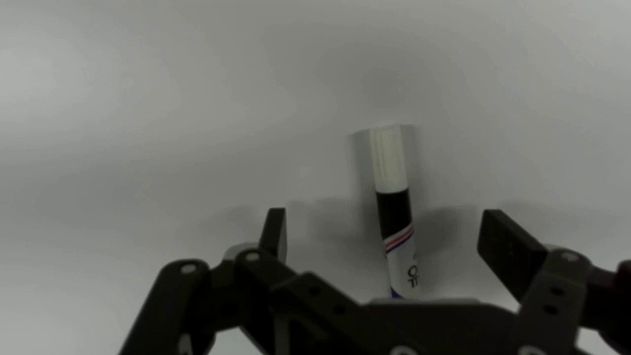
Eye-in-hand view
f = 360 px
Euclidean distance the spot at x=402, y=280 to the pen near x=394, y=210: 3.4 cm
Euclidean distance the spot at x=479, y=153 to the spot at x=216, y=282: 13.1 cm
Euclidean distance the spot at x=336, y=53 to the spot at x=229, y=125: 6.0 cm
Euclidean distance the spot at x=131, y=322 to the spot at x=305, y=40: 17.6 cm
